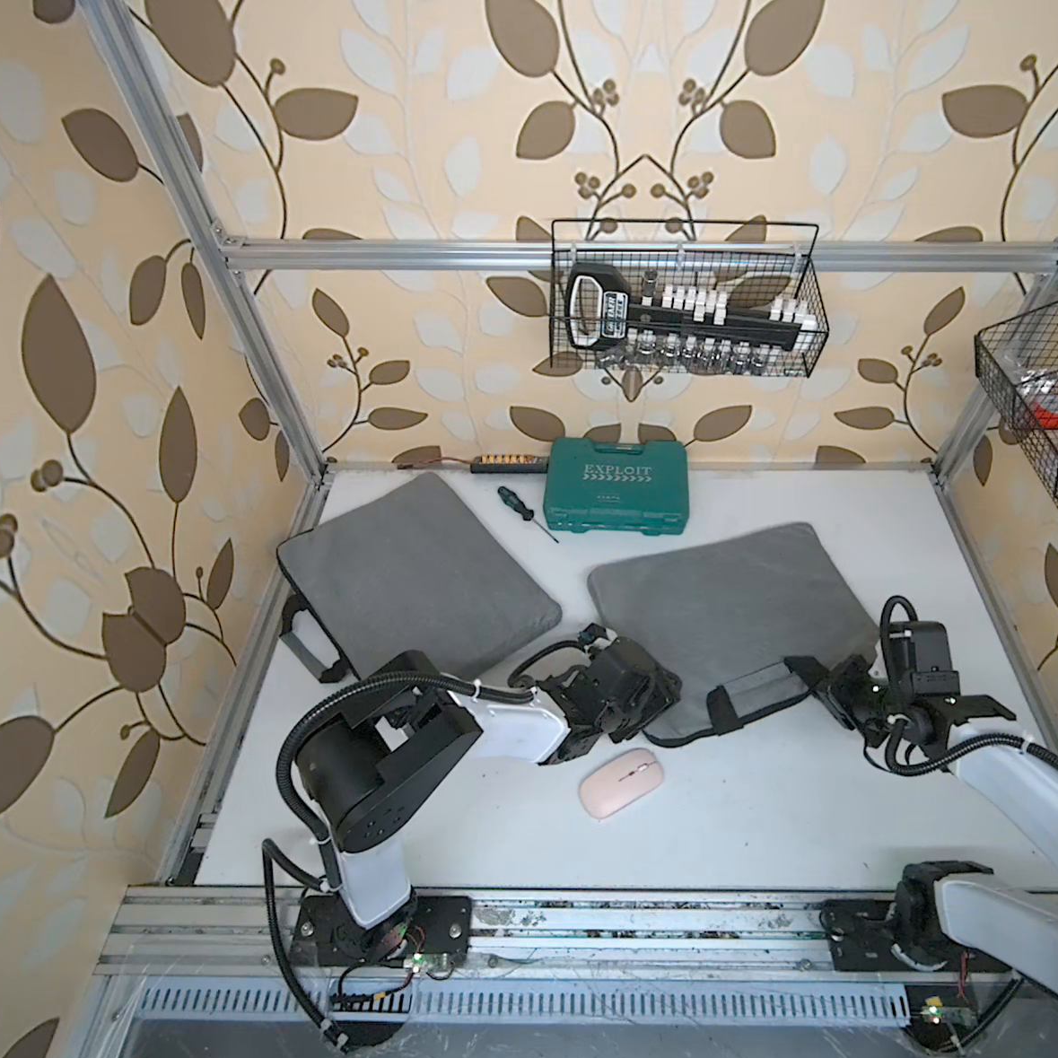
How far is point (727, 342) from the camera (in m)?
0.88
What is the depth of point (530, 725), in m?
0.61
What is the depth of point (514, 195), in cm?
89.4
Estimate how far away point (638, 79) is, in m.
0.79
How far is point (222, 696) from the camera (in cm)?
99.2
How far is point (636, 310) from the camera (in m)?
0.86
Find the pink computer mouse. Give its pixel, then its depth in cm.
(620, 777), 85.2 cm
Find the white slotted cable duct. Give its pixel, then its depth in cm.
(421, 1004), 71.4 cm
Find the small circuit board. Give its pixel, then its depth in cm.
(932, 1007), 71.2 cm
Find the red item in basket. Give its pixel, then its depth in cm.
(1046, 420), 83.6 cm
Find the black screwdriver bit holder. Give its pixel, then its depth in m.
(483, 461), 1.224 m
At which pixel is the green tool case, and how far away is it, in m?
(595, 486), 1.152 m
